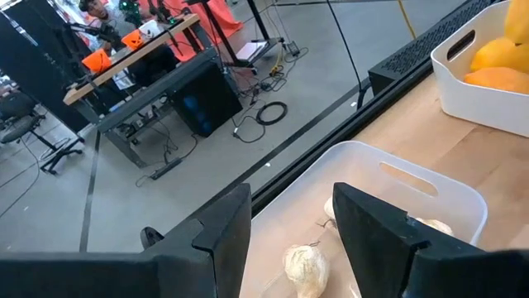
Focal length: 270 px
Q: Could the fingertips reach the yellow fruit at 506,79 only by traveling more than 0.17 m in a straight line?
A. No
B. Yes
A: B. Yes
Q: Horizontally, is the gripper on the left of the white basket at 494,108?
A. No
B. Yes
A: B. Yes
Q: Is 0.4 m forward too far, in the sense that the gripper's fingertips would go past the white basket at 494,108?
A. Yes
B. No
A: A. Yes
